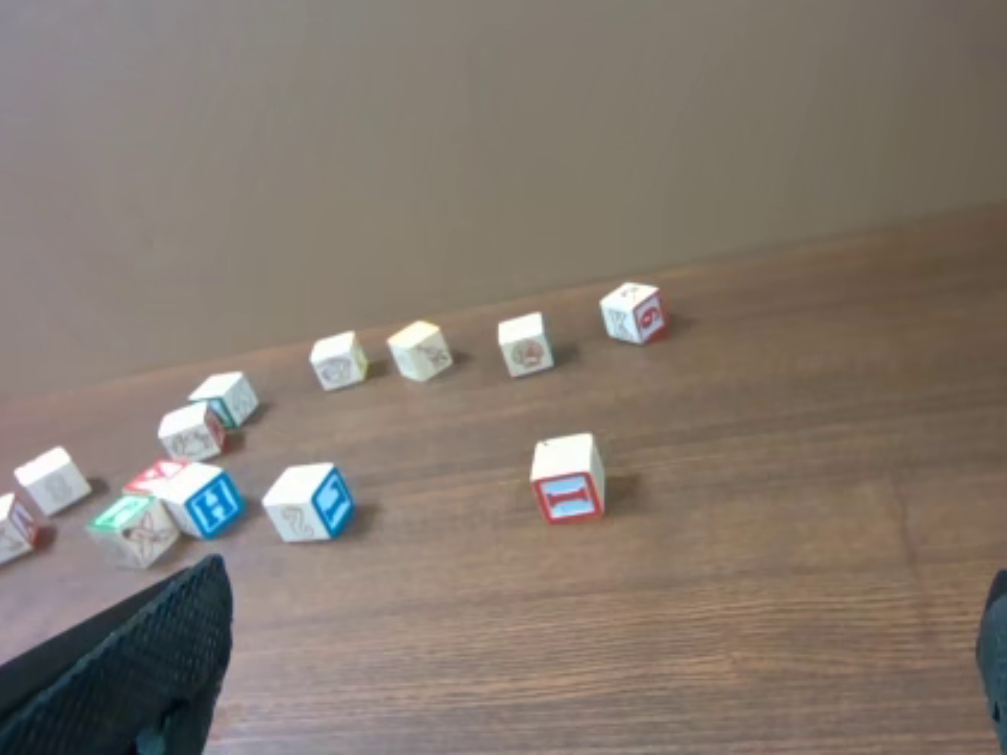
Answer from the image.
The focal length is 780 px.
| the whitish cube near (130, 528) aperture needed | 0.040 m |
| the whitish block near (51, 478) distance to camera | 0.513 m |
